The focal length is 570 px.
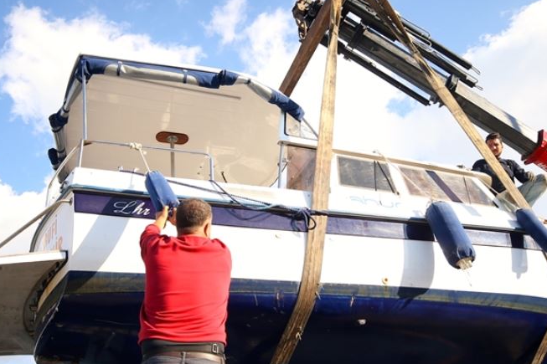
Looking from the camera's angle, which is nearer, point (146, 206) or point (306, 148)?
point (146, 206)

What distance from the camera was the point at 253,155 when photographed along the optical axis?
7.68 metres

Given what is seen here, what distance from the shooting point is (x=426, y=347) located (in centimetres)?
648

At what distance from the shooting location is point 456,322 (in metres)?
6.30

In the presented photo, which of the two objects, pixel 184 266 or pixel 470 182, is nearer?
pixel 184 266

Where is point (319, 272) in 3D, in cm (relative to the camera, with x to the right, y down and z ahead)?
(45, 90, 564)

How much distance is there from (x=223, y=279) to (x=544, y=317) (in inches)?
200

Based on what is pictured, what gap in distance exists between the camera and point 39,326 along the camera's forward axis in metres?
5.54

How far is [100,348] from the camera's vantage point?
5.54 meters

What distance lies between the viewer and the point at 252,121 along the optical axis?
707 centimetres

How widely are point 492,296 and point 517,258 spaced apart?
2.22 feet

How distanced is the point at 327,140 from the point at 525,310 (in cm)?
299

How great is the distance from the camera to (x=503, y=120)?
374 inches

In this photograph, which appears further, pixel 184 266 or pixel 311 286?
pixel 311 286

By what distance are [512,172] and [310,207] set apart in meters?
3.79

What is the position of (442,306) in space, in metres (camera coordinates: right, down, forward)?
(1.81, 1.35, 6.16)

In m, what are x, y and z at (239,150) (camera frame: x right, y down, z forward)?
(-0.46, -0.42, 7.59)

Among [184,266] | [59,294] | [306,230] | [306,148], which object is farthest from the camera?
[306,148]

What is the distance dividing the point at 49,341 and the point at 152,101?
2.85 meters

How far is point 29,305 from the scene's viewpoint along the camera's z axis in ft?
18.3

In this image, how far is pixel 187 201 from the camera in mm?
3177

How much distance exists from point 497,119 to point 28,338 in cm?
773

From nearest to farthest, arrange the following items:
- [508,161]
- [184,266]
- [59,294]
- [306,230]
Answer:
1. [184,266]
2. [59,294]
3. [306,230]
4. [508,161]
